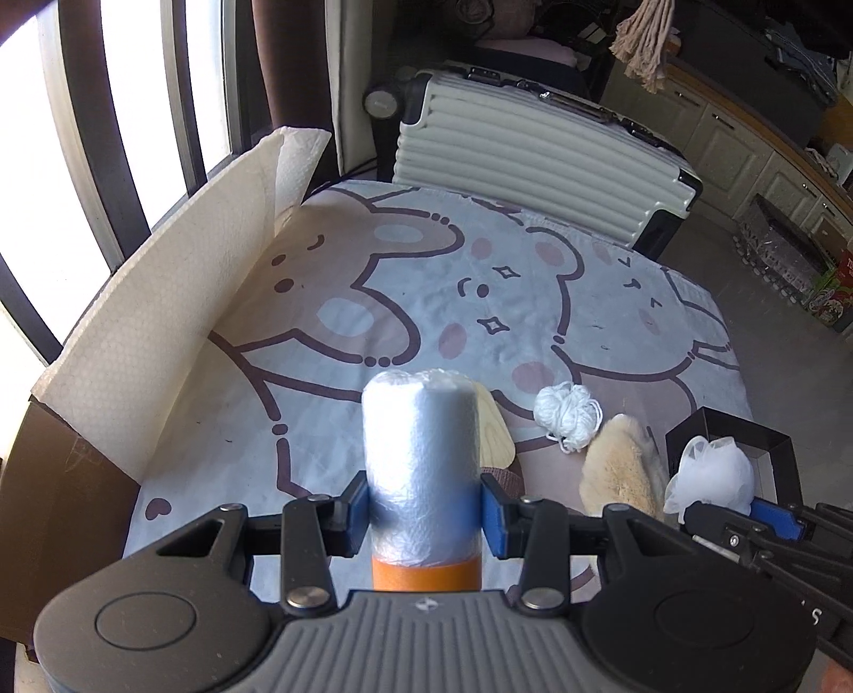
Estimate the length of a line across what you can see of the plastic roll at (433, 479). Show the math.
True span ≈ 3.8 cm
Edge pixels: (368, 482), (478, 478)
Span in pixels = √((478 − 368)² + (482 − 478)²) = 110 px
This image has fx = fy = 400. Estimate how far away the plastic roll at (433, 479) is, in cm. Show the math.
Depth = focal length × true span ÷ span in pixels = 400 × 3.8 ÷ 110 = 13.8 cm
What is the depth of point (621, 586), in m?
0.06
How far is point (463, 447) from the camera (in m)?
0.13
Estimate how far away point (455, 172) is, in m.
0.55
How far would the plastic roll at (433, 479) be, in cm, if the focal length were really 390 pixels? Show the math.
Depth = focal length × true span ÷ span in pixels = 390 × 3.8 ÷ 110 = 13.5 cm
